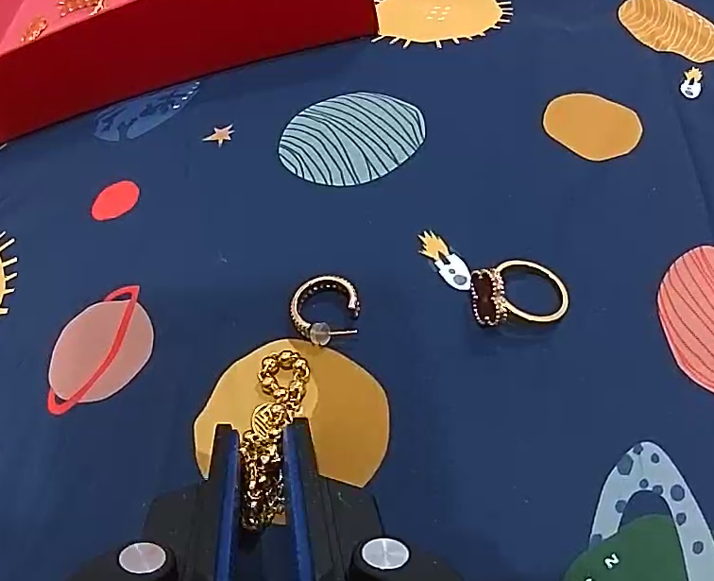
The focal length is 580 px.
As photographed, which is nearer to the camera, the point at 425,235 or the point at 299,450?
the point at 299,450

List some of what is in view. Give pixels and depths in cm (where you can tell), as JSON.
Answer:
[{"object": "dark stone", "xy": [515, 294], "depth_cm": 14.3}, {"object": "gold chain bracelet", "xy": [273, 431]}, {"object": "hoop earring", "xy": [325, 308]}]

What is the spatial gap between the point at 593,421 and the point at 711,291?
5.1 centimetres

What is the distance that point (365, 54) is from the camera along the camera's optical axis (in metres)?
0.22

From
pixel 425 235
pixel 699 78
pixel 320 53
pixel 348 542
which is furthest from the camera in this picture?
pixel 320 53

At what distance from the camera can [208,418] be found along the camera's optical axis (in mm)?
136

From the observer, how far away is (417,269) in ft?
0.50

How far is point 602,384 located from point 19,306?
175 mm

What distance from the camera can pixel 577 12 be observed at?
0.22 m

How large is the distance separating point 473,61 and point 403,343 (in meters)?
0.12

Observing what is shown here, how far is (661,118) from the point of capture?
17.5 centimetres

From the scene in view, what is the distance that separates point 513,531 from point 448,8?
217 millimetres

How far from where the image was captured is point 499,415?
0.12m

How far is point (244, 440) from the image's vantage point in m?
0.13

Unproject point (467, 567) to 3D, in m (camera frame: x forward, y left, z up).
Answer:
(0.105, -0.023, -0.054)

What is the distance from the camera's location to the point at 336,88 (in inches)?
8.32

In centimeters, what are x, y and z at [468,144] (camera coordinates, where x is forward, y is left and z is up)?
(18.0, -3.6, 4.6)

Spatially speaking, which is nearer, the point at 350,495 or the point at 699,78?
the point at 350,495
